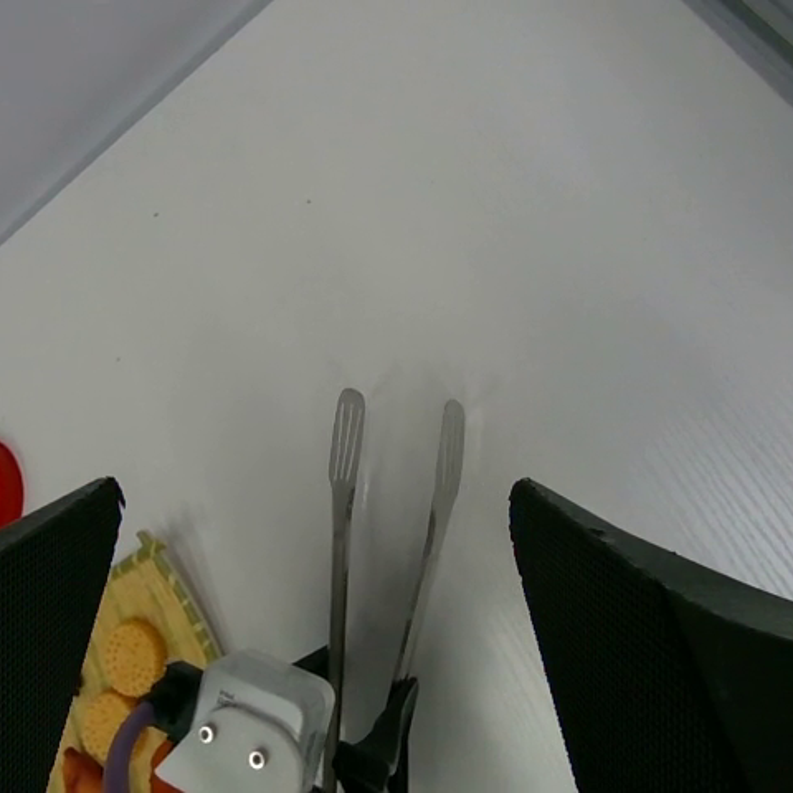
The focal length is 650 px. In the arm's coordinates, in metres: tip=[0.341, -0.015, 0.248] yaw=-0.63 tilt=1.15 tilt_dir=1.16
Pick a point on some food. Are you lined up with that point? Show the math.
Food: at (136, 651)
Where the gripper would land if lowered straight down: (498, 527)
Error right in the picture ≈ -0.232 m
Error up in the picture ≈ -0.077 m
Picture right, in the arm's axes = (cos(yaw), sin(yaw)) = (cos(-0.63), sin(-0.63)) = (0.808, -0.589)
Picture up, in the arm's axes = (-sin(yaw), cos(yaw)) = (0.589, 0.808)
Move = error right · picture right + error up · picture up = -0.232 · (0.808, -0.589) + (-0.077) · (0.589, 0.808) = (-0.233, 0.074) m
New position = tip + move = (0.341, -0.015) + (-0.233, 0.074) = (0.108, 0.059) m
Length of the move = √((-0.233)² + 0.074²) = 0.244 m
Lined up (within 0.02 m)? 0.244 ≥ 0.02, so no
